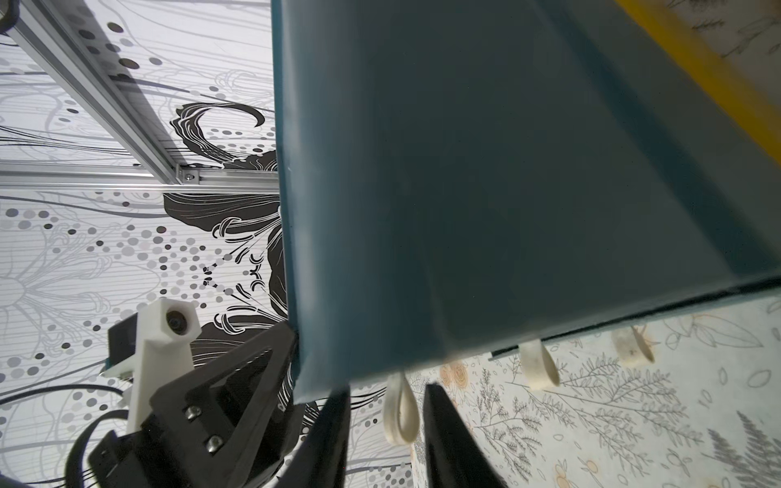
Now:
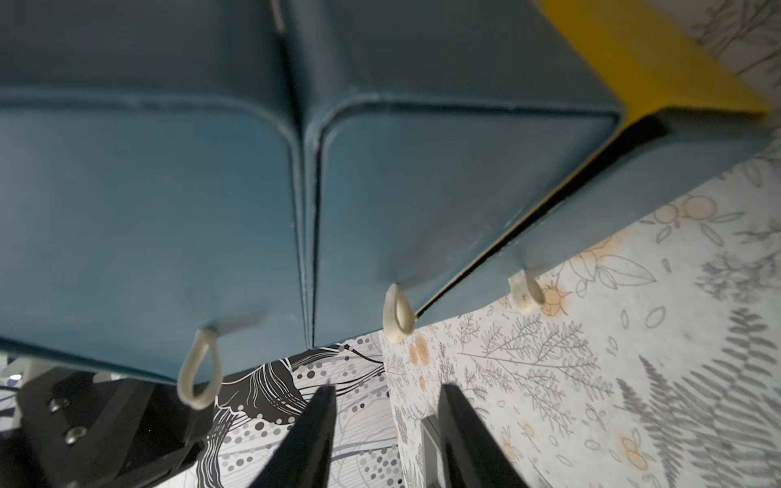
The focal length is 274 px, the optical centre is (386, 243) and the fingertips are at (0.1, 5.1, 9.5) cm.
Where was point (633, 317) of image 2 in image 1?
[732, 375]
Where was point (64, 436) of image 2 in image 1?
[205, 445]
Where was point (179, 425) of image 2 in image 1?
[277, 439]
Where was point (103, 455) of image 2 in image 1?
[240, 466]
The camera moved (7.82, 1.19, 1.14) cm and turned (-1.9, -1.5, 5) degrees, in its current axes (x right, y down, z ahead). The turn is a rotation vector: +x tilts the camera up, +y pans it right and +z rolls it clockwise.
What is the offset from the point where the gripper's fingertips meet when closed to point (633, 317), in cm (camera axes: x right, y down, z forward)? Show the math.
Match in image 1: (732, 375)
Lens distortion: small
With the camera's turn undone = (732, 375) rotated by (1.9, 1.5, -5) degrees = (756, 337)
Shift in x = 756 - 633 = 123 px
Pixels from centre = 756 - 386 = 370 px
Depth = (focal length × move right - pixels from centre × move ahead) / shift = (274 × 7.82 - 370 × 1.14) / 123 = (2142.68 - 421.8) / 123 = 1720.88 / 123 = 14.0 cm
Right of the camera ≈ 12.7 cm
Down from the camera ≈ 3.5 cm
Offset = (right, down, depth) - fingertips = (12.7, 3.5, 14.0) - (0.1, 5.1, 9.5) = (12.6, -1.6, 4.5) cm
Would closing now pinch that exact spot? no
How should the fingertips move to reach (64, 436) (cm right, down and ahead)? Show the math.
Match in image 1: (205, 445)
Lens distortion: small
With the camera's turn undone = (205, 445) rotated by (1.9, 1.5, -5) degrees = (236, 442)
Shift in x = 236 - 64 = 172 px
Pixels from centre = 236 - 386 = -150 px
Depth = (focal length × move right - pixels from centre × move ahead) / shift = (274 × 7.82 - (-150) × 1.14) / 172 = (2142.68 - (-171)) / 172 = 2313.68 / 172 = 13.5 cm
Right of the camera ≈ -15.9 cm
Down from the camera ≈ 8.9 cm
Offset = (right, down, depth) - fingertips = (-15.9, 8.9, 13.5) - (0.1, 5.1, 9.5) = (-16.0, 3.8, 4.0) cm
Would closing now pinch that exact spot? no
